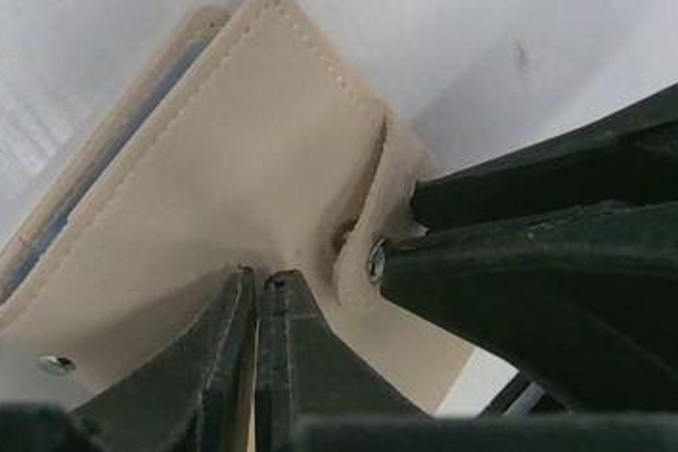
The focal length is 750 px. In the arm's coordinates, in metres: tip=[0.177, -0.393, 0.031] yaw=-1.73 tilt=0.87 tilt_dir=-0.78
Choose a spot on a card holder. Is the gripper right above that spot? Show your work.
Card holder: at (248, 154)
Spot straight below the gripper: (229, 269)
Offset right in the image ≈ -0.001 m
Offset up in the image ≈ 0.026 m
Image right, in the arm's axes = (cos(yaw), sin(yaw)) = (cos(-1.73), sin(-1.73)) = (-0.159, -0.987)
Image up, in the arm's axes = (-sin(yaw), cos(yaw)) = (0.987, -0.159)
Move = offset right × image right + offset up × image up = -0.001 × (-0.159, -0.987) + 0.026 × (0.987, -0.159) = (0.026, -0.003) m
New position = tip + move = (0.177, -0.393) + (0.026, -0.003) = (0.203, -0.396) m
Distance to move = √(0.026² + (-0.003)²) = 0.026 m
Lined up (within 0.02 m)? 0.026 ≥ 0.02, so no
